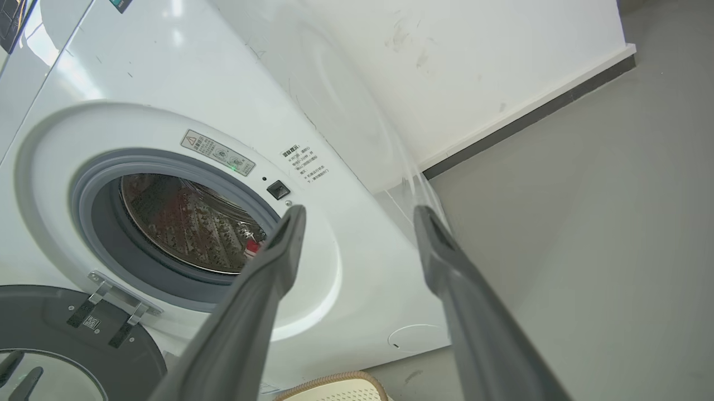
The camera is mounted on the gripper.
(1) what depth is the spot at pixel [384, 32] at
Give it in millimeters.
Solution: about 765 millimeters
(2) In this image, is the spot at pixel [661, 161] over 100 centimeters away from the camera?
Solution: no
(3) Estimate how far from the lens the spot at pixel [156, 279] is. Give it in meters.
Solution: about 0.511 meters
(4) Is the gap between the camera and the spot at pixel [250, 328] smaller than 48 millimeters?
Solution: no
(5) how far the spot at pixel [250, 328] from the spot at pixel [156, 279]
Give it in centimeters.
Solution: about 57.6 centimeters
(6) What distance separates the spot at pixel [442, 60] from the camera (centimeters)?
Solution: about 79.8 centimeters
